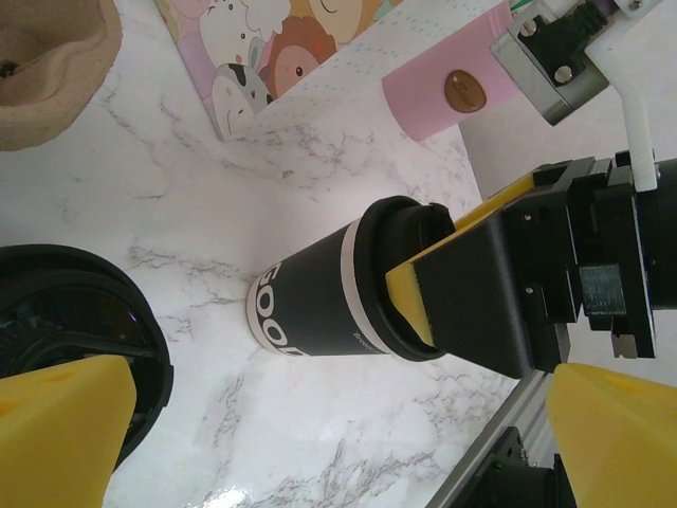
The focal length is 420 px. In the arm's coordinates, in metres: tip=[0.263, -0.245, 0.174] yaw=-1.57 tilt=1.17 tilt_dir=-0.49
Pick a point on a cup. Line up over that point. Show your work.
Cup: pixel (317, 302)
Going straight down, the gripper lands at: (161, 400)
Error right in the picture: about 0.074 m
Error up in the picture: about 0.055 m
Picture right, in the arm's axes = (cos(yaw), sin(yaw)) = (cos(-1.57), sin(-1.57)) = (0.001, -1.000)
Picture up, in the arm's axes = (-sin(yaw), cos(yaw)) = (1.000, 0.001)
Move = error right * picture right + error up * picture up = 0.074 * (0.001, -1.000) + 0.055 * (1.000, 0.001) = (0.055, -0.074) m
New position = tip + move = (0.263, -0.245) + (0.055, -0.074) = (0.318, -0.319) m
Length of the move = sqrt(0.055^2 + (-0.074)^2) = 0.092 m
Lined up to begin with (within 0.02 m)? 0.092 >= 0.02, so no
